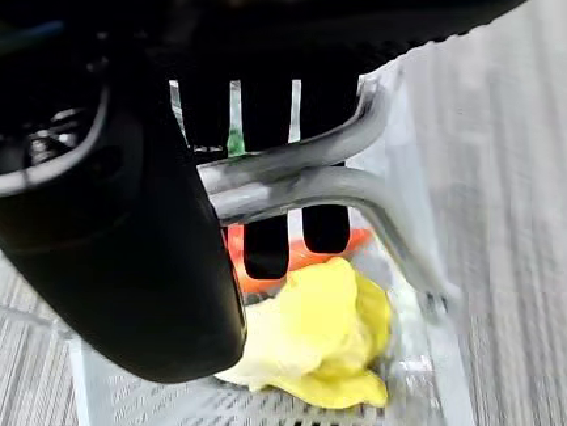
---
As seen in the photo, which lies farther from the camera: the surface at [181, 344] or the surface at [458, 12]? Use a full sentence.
Of the surface at [181, 344] and the surface at [458, 12], the camera is farther from the surface at [181, 344].

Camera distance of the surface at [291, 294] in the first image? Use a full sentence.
From the lens, the surface at [291, 294] in the first image is about 42.7 centimeters away.

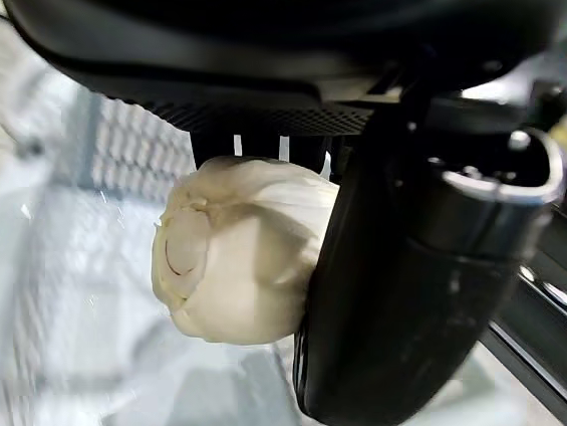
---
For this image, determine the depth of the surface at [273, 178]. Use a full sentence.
Along the camera's viewing axis, the surface at [273, 178] is 10.6 centimeters out.

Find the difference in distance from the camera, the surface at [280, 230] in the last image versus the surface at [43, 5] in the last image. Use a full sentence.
Relative to the camera, the surface at [280, 230] in the last image is deeper than the surface at [43, 5] in the last image by 5.1 centimeters.

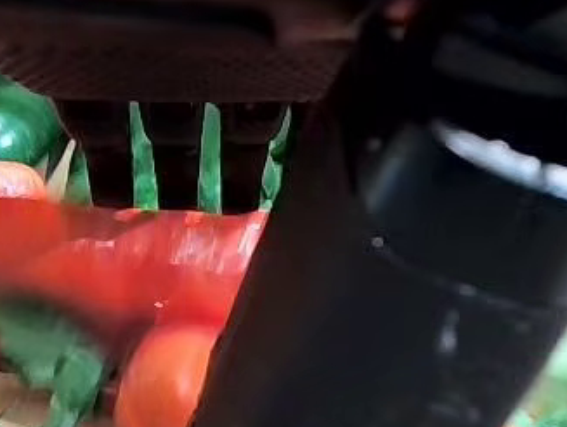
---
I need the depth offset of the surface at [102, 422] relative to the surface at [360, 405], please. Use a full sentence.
Depth-wise, the surface at [102, 422] exceeds the surface at [360, 405] by 8.4 centimeters.

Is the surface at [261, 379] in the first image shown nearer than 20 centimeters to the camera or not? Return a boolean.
False

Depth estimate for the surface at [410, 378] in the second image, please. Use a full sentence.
The depth of the surface at [410, 378] in the second image is 7.0 centimeters.

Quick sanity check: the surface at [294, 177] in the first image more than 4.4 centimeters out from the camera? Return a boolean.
True

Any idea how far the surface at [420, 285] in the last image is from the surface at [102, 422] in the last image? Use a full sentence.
The direct distance between the surface at [420, 285] in the last image and the surface at [102, 422] in the last image works out to 12.6 centimeters.

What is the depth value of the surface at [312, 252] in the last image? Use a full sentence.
The distance between the lens and the surface at [312, 252] in the last image is 6.1 centimeters.

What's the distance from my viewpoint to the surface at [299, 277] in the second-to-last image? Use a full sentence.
The estimated depth of the surface at [299, 277] in the second-to-last image from the camera is 8.9 centimeters.

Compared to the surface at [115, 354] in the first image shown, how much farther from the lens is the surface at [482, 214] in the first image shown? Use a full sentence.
The surface at [482, 214] in the first image shown is farther from the camera than the surface at [115, 354] in the first image shown by 53.6 centimeters.

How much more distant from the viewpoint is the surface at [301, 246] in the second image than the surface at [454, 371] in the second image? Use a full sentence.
The surface at [301, 246] in the second image is farther from the camera than the surface at [454, 371] in the second image by 2.4 centimeters.

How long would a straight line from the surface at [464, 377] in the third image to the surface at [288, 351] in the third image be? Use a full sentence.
The straight-line distance between the surface at [464, 377] in the third image and the surface at [288, 351] in the third image is 2.0 centimeters.

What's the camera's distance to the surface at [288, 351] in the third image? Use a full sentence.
Looking through the camera, the surface at [288, 351] in the third image is about 6.4 centimeters away.

